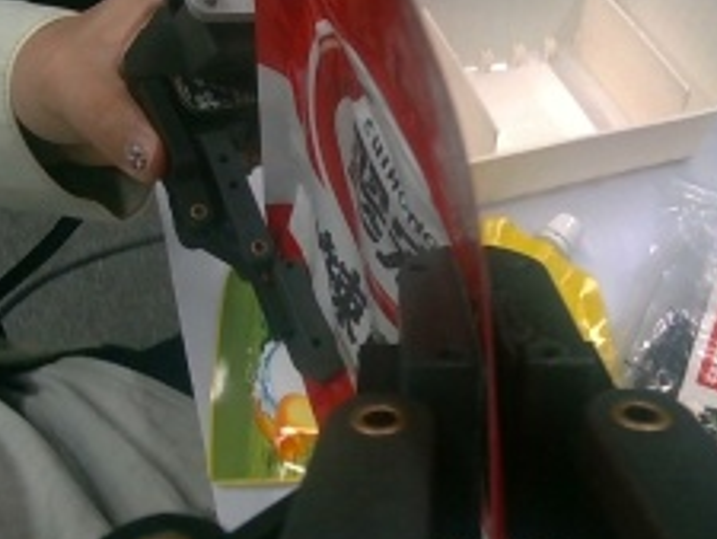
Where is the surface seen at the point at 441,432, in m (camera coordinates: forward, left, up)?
(0.075, -0.009, -0.018)

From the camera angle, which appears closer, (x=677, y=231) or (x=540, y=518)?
(x=540, y=518)

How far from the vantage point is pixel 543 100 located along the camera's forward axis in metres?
0.478

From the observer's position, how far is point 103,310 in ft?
4.006

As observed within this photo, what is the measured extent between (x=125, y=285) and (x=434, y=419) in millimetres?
1248

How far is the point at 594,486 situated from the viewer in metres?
0.064

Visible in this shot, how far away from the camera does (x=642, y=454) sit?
2.37 inches

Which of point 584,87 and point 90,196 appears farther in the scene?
point 584,87

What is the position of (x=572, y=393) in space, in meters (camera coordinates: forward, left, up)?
(0.073, -0.023, -0.013)

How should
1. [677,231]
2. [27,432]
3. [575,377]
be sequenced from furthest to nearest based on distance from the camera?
[677,231] → [27,432] → [575,377]

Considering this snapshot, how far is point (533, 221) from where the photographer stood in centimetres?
41.4

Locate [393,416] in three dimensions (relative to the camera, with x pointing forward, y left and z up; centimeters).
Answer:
(7.0, -0.4, -1.5)

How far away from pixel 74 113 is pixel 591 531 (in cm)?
24.1

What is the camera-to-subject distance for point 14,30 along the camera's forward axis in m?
0.279

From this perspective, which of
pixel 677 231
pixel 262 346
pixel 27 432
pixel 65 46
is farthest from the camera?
pixel 677 231

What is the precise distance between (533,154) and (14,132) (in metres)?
0.255

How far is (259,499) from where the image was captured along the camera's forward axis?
32.3cm

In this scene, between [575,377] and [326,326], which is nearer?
[575,377]

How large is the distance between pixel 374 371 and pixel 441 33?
0.420 meters

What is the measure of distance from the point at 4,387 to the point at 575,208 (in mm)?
360

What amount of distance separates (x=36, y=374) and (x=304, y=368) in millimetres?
288

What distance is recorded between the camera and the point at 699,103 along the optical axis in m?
0.409

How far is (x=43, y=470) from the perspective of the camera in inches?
13.96
